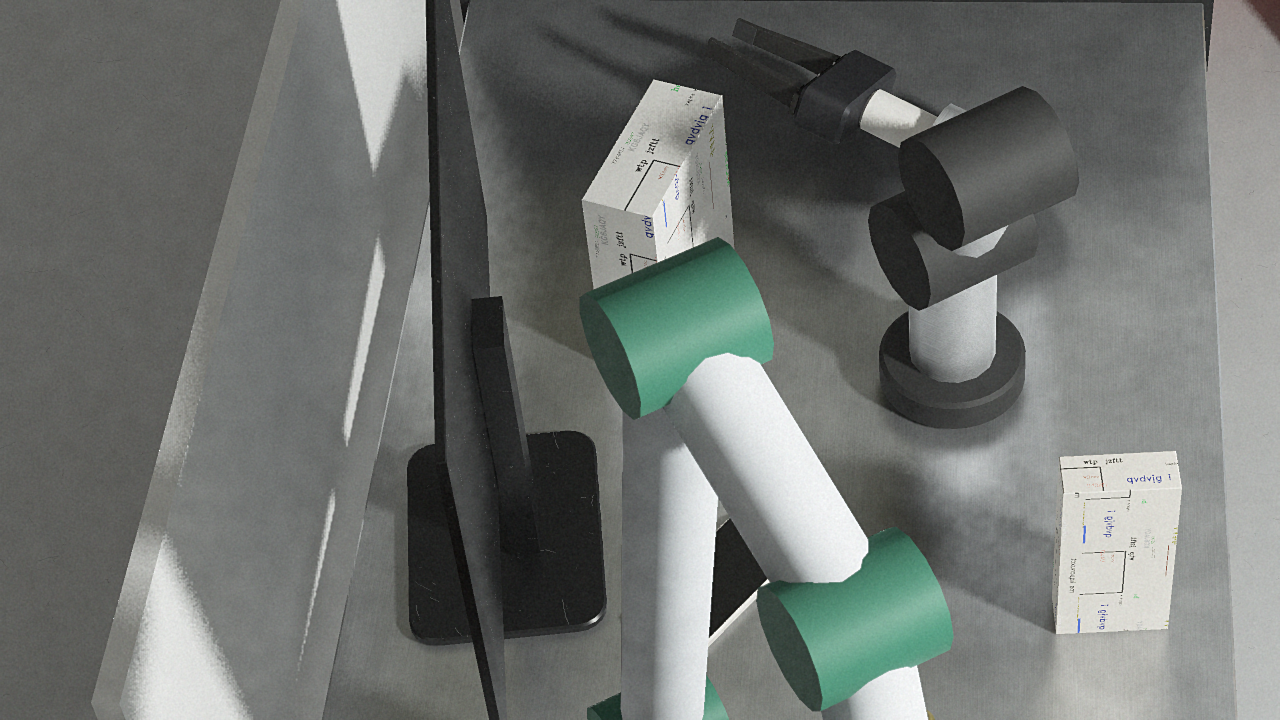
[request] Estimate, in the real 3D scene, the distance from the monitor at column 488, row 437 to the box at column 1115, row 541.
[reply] 0.52 m
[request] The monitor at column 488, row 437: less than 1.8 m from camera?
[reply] nope
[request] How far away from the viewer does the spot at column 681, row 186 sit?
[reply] 2.48 m
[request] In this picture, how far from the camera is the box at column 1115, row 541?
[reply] 2.28 m
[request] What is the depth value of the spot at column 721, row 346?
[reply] 1.61 m
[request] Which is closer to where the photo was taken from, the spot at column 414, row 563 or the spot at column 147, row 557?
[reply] the spot at column 147, row 557
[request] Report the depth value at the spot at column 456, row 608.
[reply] 2.43 m
